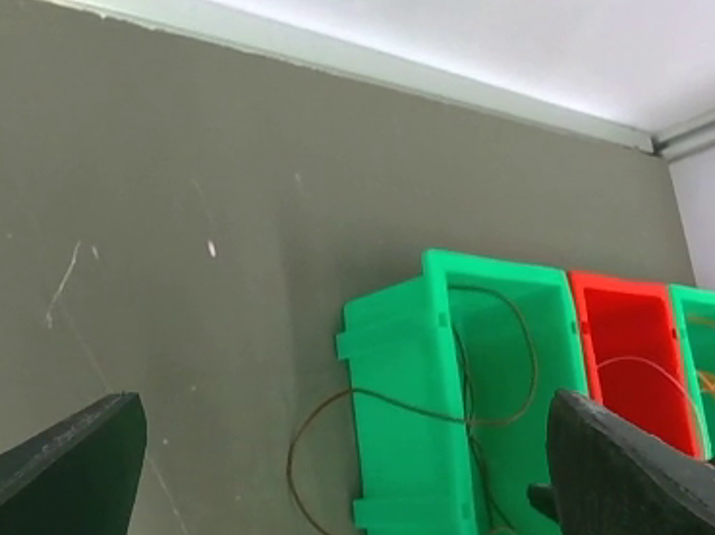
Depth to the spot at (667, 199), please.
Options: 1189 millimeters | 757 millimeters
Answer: 757 millimeters
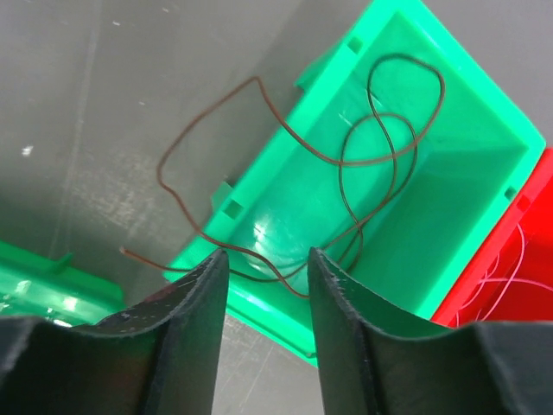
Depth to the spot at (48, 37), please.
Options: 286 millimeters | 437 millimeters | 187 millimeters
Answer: 187 millimeters
